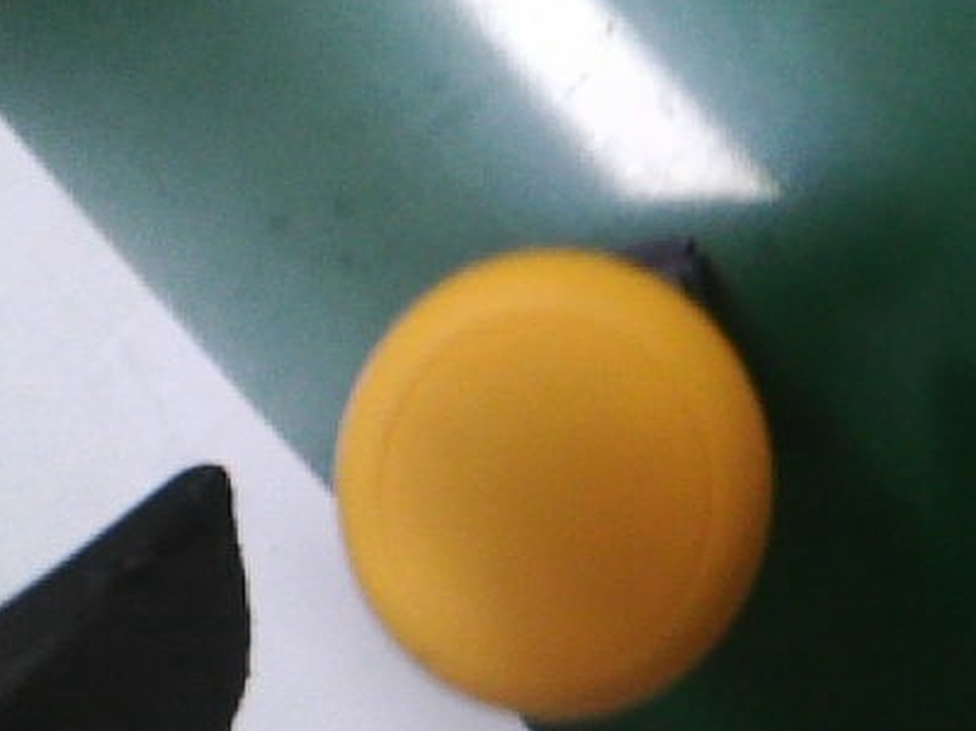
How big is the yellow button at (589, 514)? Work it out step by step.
Physical size ≈ 4.0 cm
Edges: (398, 323), (715, 640)
Size in pixels = √((715 − 398)² + (640 − 323)²) = 448 px
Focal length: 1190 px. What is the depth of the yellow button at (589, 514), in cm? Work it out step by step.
Distance from the camera = focal length × physical size ÷ size in pixels = 1190 × 4.0 ÷ 448 = 10.6 cm
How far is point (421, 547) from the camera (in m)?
0.104
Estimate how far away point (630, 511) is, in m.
0.102
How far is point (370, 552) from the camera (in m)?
0.105
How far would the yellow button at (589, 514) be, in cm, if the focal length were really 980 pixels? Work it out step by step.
Distance from the camera = focal length × physical size ÷ size in pixels = 980 × 4.0 ÷ 448 = 8.8 cm
